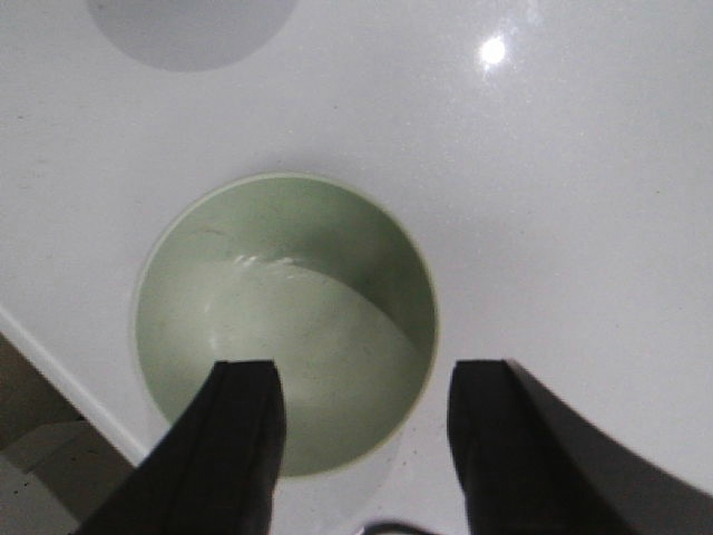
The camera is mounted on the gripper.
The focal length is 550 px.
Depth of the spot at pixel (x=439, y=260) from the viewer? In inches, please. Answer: Approximately 11.7in.
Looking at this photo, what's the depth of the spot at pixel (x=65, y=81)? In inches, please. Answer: Approximately 12.7in.
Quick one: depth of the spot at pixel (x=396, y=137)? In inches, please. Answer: Approximately 12.2in.
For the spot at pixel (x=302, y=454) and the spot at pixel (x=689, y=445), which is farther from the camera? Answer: The spot at pixel (x=689, y=445).
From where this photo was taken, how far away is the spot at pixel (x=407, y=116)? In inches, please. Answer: Approximately 12.2in.
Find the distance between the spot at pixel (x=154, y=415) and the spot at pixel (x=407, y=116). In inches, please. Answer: Approximately 8.4in.
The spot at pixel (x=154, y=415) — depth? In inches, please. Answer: Approximately 11.4in.
